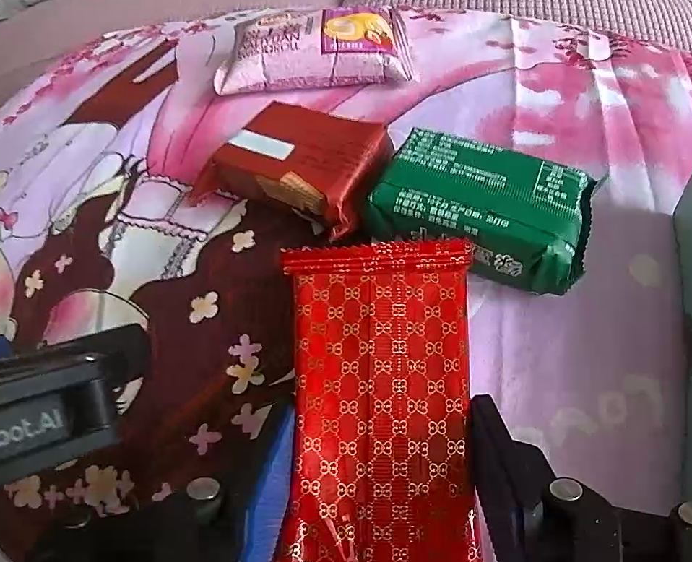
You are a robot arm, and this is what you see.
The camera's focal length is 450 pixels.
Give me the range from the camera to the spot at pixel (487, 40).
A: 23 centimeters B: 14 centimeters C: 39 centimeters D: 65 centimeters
A
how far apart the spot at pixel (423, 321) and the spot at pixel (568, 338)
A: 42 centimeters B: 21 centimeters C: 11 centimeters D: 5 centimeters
D
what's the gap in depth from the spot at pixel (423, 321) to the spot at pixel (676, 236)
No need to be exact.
3 centimeters
